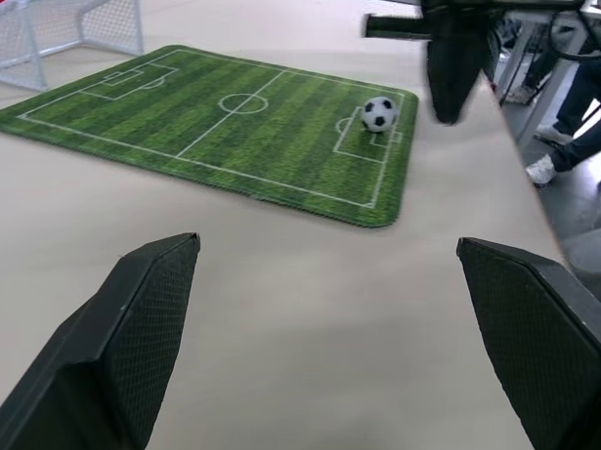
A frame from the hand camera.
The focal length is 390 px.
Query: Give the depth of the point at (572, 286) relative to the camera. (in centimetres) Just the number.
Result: 6.9
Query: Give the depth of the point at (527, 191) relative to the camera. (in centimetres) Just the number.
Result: 21.0
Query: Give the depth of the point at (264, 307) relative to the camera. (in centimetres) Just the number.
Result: 13.1
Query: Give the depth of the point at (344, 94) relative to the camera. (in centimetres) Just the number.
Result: 30.0
